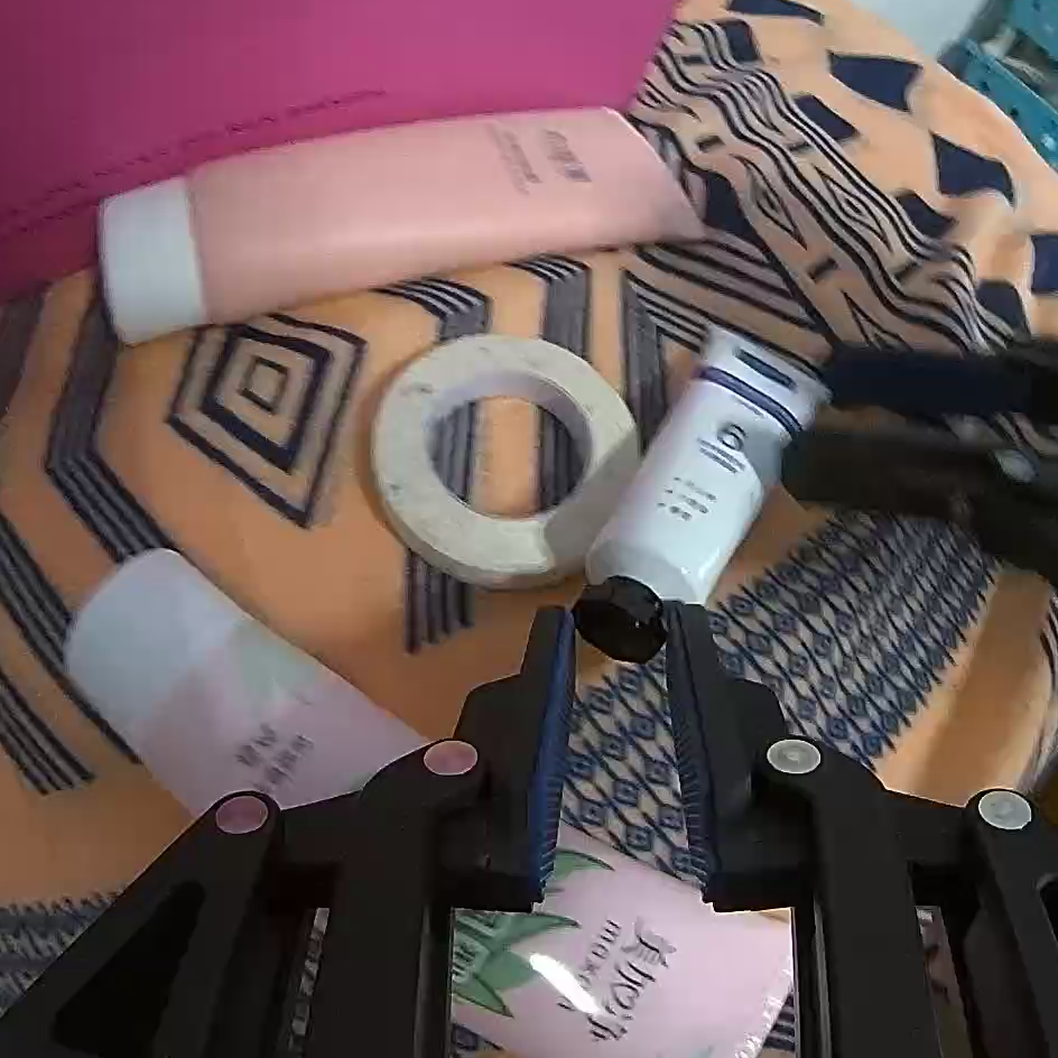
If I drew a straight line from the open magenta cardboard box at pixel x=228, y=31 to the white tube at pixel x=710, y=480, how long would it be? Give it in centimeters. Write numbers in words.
Fifteen centimetres
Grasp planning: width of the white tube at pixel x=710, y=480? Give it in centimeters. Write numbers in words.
Three centimetres
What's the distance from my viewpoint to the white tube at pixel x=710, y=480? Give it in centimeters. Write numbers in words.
Fourteen centimetres
